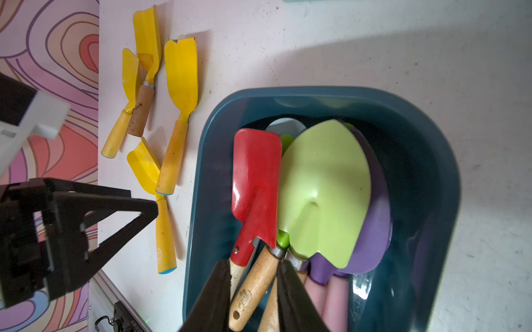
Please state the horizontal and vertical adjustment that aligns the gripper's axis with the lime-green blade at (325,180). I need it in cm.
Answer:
4.7 centimetres to the right; 2.1 centimetres up
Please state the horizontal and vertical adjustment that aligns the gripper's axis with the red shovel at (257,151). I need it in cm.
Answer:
0.1 centimetres to the left; 2.7 centimetres up
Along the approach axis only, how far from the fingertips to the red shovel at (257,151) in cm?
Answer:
8.4 centimetres
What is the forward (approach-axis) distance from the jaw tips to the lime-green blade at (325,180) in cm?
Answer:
5.1 centimetres
